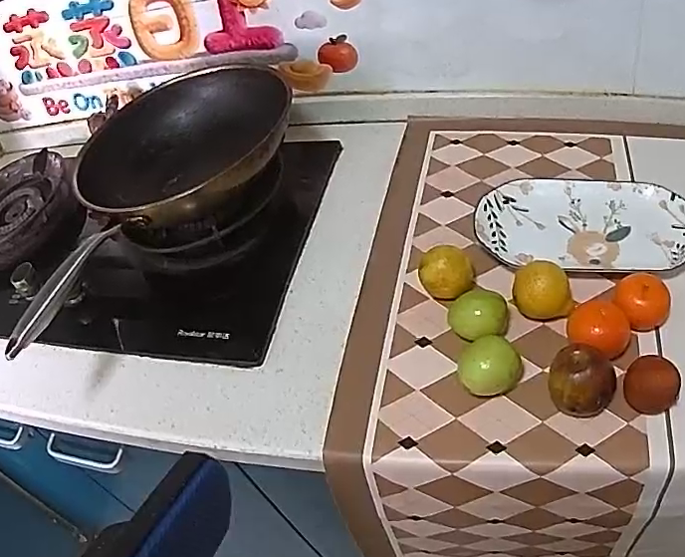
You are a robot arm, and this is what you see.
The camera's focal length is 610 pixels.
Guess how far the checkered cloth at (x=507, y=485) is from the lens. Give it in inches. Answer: about 21.4 inches
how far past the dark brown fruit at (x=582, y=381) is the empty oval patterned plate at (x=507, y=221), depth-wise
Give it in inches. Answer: about 8.5 inches
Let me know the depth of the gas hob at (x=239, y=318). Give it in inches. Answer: about 28.3 inches
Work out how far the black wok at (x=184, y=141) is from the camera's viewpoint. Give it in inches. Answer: about 34.2 inches
